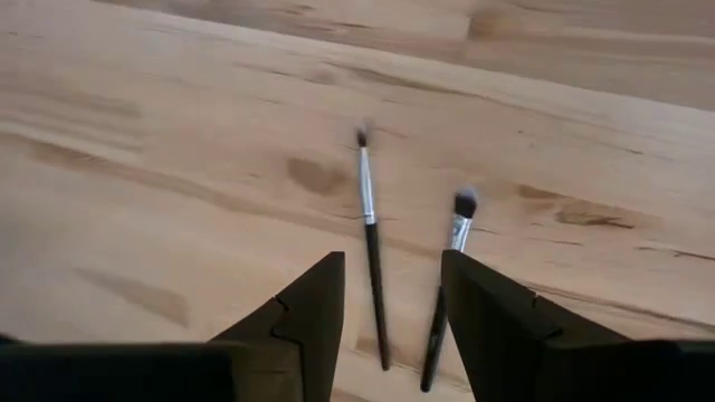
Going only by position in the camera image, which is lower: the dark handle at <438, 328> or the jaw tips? The dark handle at <438, 328>.
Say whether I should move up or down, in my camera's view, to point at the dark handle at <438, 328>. down
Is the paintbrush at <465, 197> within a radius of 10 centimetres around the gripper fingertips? Yes.
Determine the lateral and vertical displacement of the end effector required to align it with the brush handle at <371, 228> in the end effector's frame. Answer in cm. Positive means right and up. [-0.8, -2.5]
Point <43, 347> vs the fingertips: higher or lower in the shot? Lower.
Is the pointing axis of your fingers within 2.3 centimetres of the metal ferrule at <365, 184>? Yes.
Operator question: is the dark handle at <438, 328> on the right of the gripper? Yes.
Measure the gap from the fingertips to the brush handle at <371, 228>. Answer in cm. 8.3
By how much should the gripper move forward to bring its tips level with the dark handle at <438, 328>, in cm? 7.2
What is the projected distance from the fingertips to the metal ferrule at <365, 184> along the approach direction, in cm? 7.9
